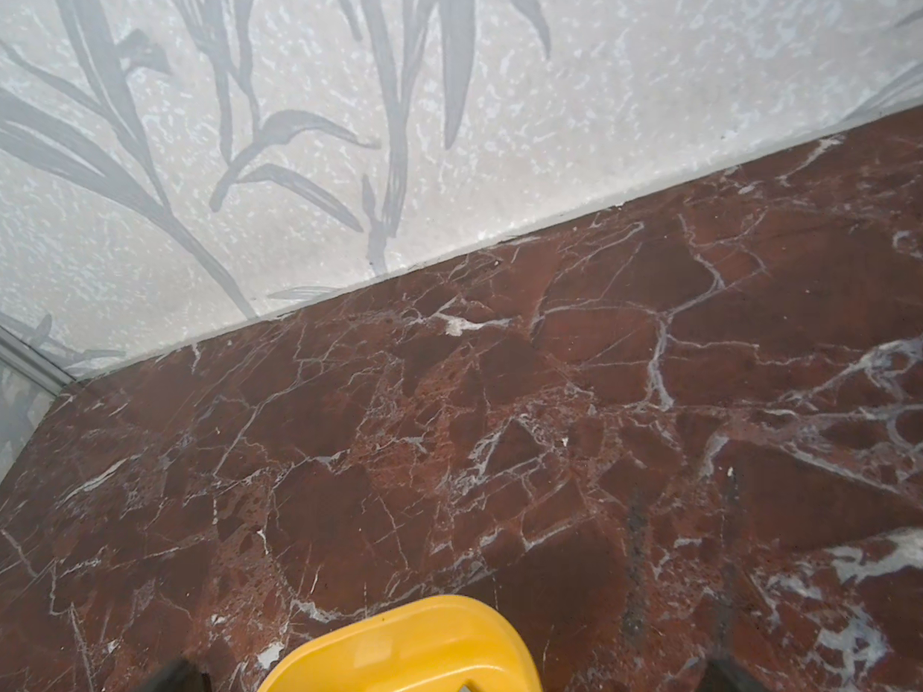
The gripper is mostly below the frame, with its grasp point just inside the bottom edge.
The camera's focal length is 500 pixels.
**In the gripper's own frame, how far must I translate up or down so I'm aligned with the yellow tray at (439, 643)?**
15.2 cm down

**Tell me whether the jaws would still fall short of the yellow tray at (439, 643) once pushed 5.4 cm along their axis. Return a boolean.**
True

